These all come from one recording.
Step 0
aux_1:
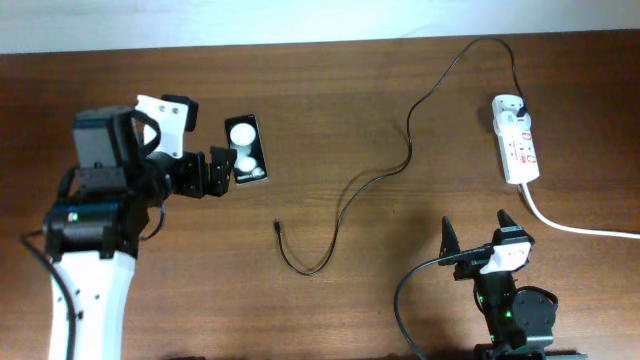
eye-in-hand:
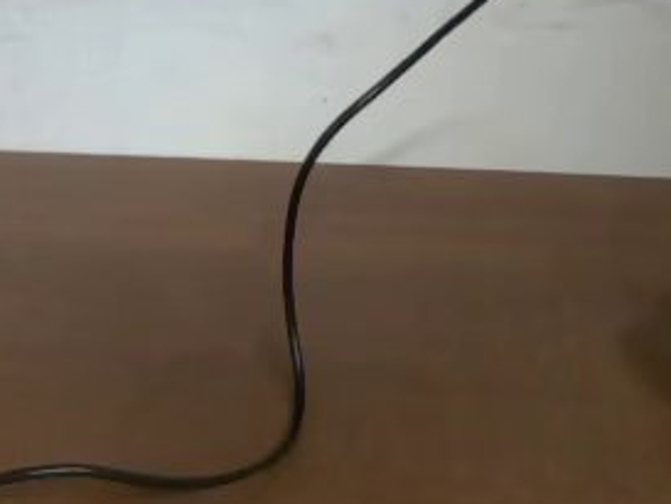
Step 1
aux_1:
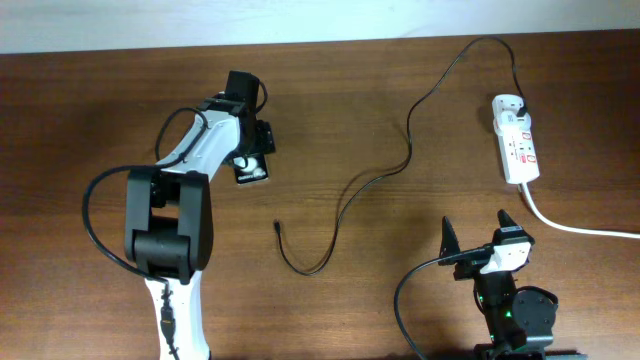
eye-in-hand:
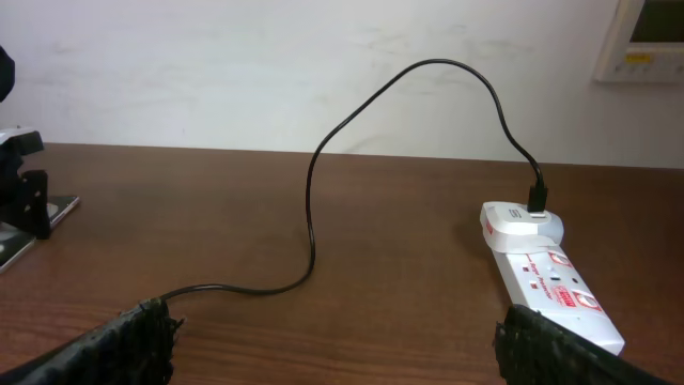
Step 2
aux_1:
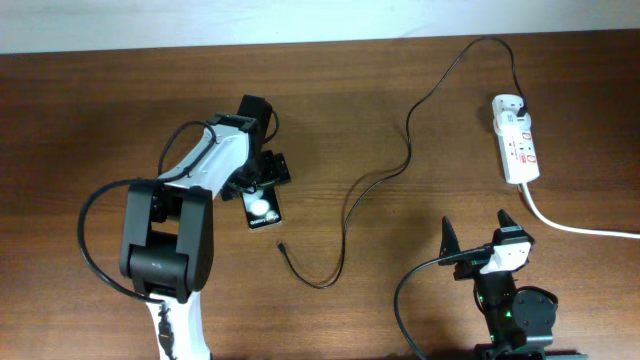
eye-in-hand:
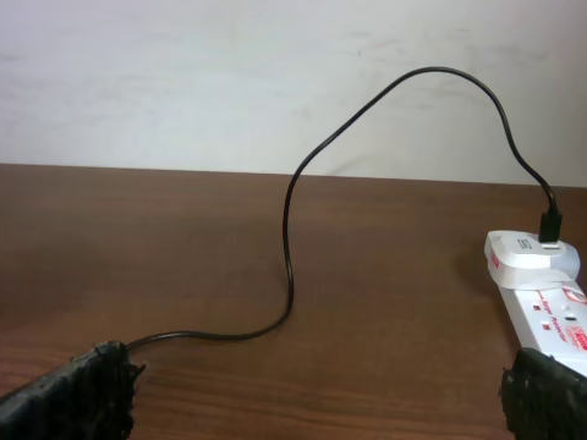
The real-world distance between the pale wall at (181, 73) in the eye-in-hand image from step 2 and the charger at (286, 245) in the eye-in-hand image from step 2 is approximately 320 mm.
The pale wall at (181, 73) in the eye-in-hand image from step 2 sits 584 mm from the camera.
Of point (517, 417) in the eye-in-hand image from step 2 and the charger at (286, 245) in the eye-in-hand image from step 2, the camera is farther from the charger at (286, 245) in the eye-in-hand image from step 2.
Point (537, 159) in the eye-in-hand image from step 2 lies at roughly 547 mm from the camera.
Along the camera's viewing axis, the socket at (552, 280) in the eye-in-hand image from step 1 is 299 mm out.
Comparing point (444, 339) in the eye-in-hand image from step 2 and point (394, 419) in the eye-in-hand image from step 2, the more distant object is point (444, 339) in the eye-in-hand image from step 2.
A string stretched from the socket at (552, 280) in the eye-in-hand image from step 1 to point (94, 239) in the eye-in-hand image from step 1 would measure 489 mm.
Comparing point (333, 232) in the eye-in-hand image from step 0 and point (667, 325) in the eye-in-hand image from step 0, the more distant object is point (333, 232) in the eye-in-hand image from step 0.
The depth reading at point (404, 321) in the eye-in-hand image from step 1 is 304 mm.
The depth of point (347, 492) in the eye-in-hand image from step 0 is 330 mm.
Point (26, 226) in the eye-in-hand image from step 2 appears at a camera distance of 519 mm.
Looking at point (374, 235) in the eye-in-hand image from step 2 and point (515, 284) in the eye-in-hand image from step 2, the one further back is point (374, 235) in the eye-in-hand image from step 2.
